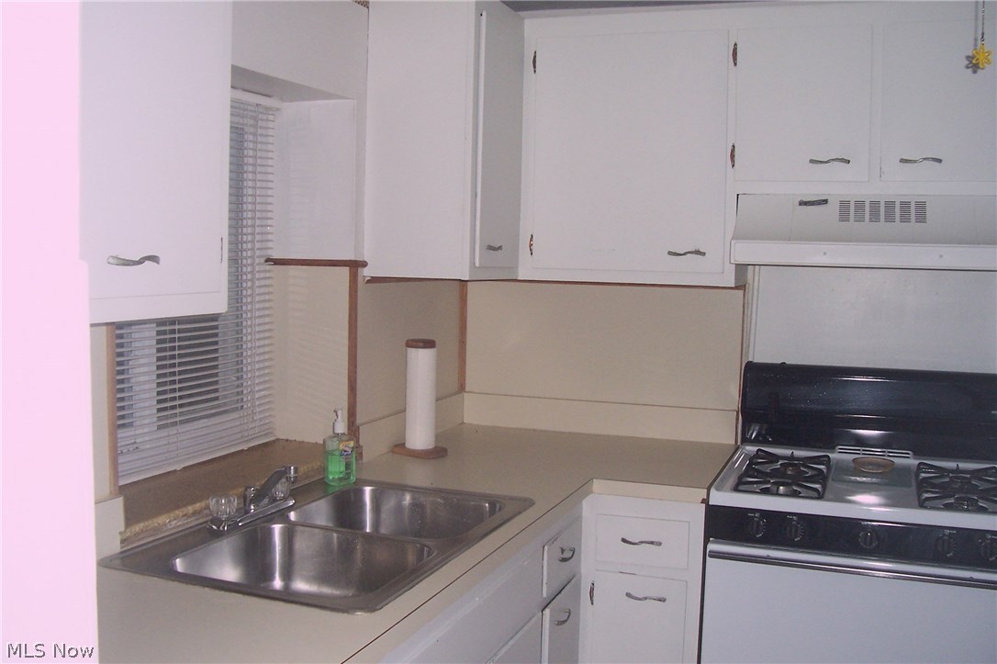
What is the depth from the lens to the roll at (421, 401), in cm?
266.3
